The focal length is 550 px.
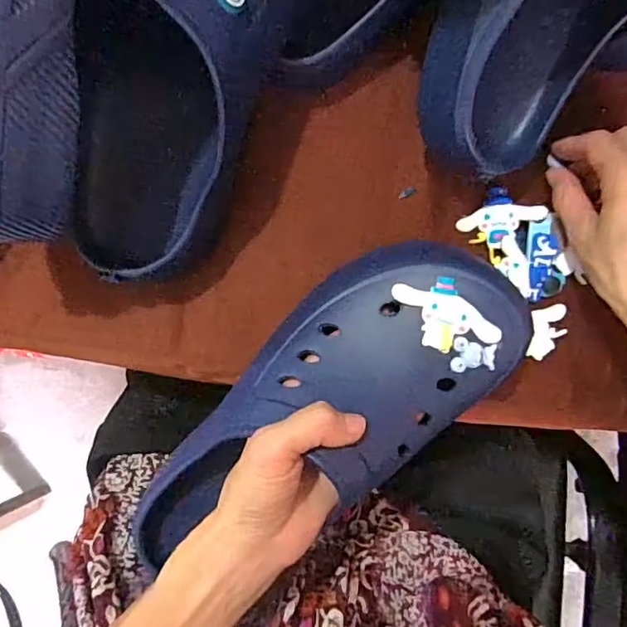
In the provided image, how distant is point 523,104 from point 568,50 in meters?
0.04

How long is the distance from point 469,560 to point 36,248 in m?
0.40

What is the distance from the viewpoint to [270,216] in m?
0.39

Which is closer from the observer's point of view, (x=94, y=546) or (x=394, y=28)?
(x=394, y=28)

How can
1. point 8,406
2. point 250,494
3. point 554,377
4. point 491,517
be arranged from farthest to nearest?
point 8,406, point 491,517, point 554,377, point 250,494

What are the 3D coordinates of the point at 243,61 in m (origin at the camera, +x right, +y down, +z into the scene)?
(-0.043, -0.153, 0.335)

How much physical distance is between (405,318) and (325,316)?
4.7cm

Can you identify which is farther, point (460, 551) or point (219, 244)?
point (460, 551)

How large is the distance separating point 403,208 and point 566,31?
0.15m

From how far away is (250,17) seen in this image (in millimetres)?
309

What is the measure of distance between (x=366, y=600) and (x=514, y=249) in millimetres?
280

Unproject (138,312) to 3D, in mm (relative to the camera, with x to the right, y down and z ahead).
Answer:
(-122, -1, 385)

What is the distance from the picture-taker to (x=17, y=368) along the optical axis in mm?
1017

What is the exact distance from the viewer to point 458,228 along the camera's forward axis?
0.39 m

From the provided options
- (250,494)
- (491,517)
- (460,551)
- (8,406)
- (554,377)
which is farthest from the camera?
(8,406)

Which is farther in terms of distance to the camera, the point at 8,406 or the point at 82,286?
the point at 8,406

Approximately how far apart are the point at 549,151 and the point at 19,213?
340 millimetres

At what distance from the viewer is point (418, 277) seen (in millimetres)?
318

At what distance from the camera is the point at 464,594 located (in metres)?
0.41

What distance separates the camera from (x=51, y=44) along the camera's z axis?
9.60 inches

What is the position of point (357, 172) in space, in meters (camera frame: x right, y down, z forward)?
(0.032, -0.101, 0.395)

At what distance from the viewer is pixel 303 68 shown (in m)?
0.36

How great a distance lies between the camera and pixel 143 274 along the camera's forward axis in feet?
1.14
